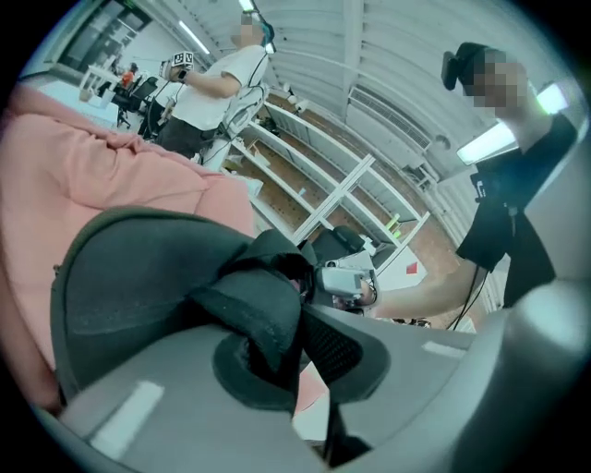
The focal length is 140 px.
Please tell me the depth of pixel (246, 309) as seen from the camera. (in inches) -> 2.7 inches
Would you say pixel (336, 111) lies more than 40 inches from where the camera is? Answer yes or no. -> Yes
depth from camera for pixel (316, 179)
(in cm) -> 217.8 centimetres
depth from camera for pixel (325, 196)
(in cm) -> 228.3 centimetres
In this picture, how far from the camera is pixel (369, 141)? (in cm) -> 196.2 centimetres
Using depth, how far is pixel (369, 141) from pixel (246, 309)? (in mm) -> 2842 millimetres
